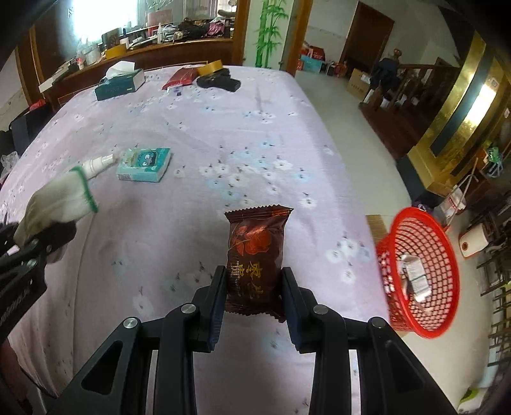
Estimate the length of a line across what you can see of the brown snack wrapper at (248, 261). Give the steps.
Actual span ≈ 3.2 cm
Edges: (227, 260), (281, 263)
Span in pixels = sqrt((281 - 227)^2 + (263 - 260)^2) = 54 px
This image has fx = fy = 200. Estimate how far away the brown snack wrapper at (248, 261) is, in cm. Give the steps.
Distance from the camera = focal length * actual span / span in pixels = 200 * 3.2 / 54 = 11.9 cm
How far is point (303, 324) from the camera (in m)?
0.071
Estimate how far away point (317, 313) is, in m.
0.074
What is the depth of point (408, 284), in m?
0.253
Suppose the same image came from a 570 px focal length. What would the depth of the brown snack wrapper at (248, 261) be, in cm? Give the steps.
Distance from the camera = focal length * actual span / span in pixels = 570 * 3.2 / 54 = 33.8 cm
